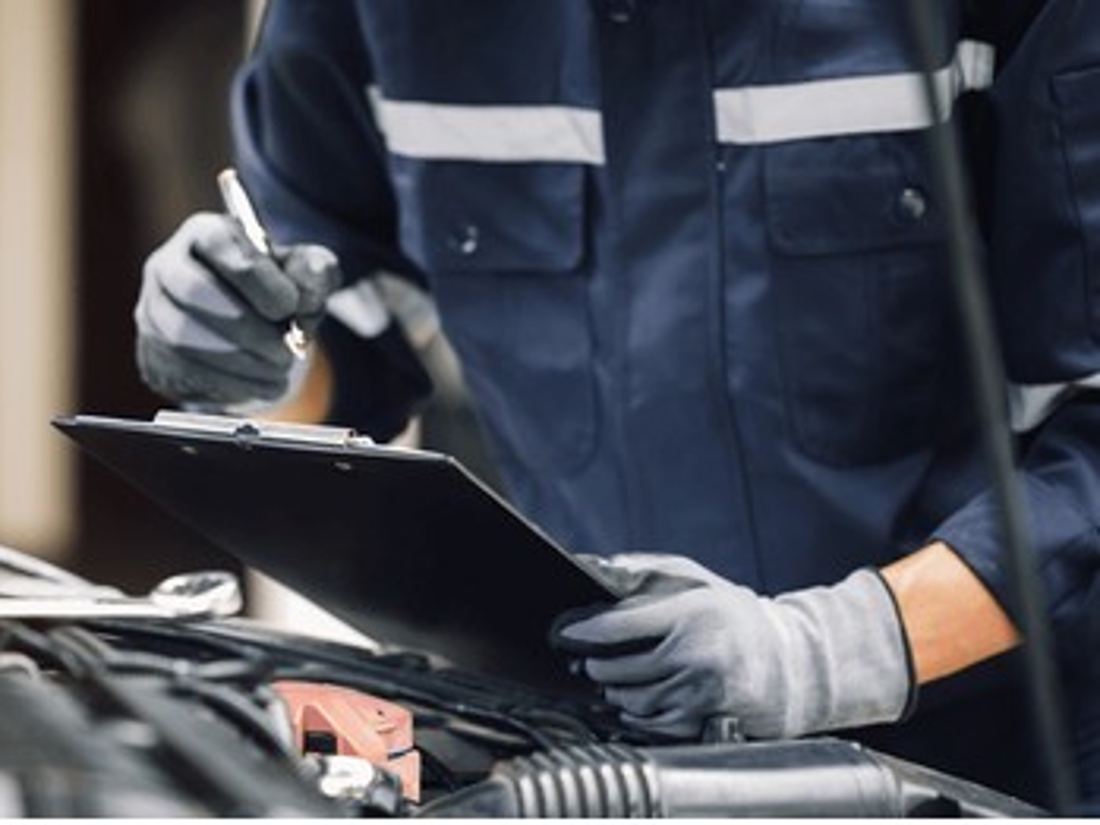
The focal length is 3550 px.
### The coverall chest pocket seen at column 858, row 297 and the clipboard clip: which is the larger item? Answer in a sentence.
The coverall chest pocket comes out bigger.

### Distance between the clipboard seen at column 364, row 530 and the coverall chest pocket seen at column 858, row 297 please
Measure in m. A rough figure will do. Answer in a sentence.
The distance is about 0.4 m.

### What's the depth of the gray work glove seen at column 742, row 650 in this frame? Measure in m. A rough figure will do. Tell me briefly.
About 1.8 m from the camera.

